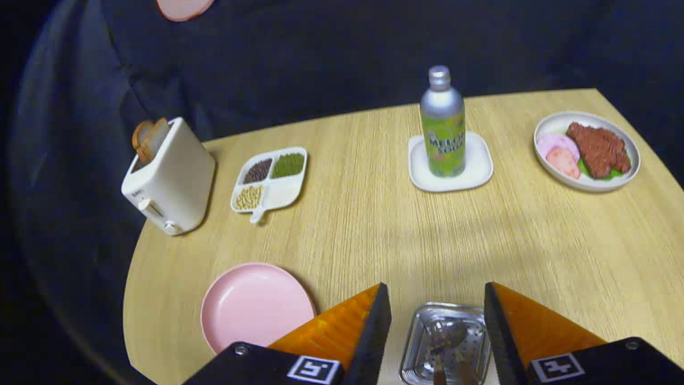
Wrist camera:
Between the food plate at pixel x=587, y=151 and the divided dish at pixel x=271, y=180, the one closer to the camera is the food plate.
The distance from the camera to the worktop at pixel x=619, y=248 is 0.25 m.
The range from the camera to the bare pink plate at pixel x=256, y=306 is 0.40 m.
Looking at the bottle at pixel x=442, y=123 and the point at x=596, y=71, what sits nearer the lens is the bottle at pixel x=442, y=123.
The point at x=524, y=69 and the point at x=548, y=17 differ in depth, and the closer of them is the point at x=548, y=17.
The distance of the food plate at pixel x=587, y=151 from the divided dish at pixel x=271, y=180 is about 0.57 m.
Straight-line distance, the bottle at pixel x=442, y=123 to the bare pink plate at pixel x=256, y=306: 0.40 m.
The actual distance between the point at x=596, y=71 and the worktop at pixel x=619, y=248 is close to 0.54 m.
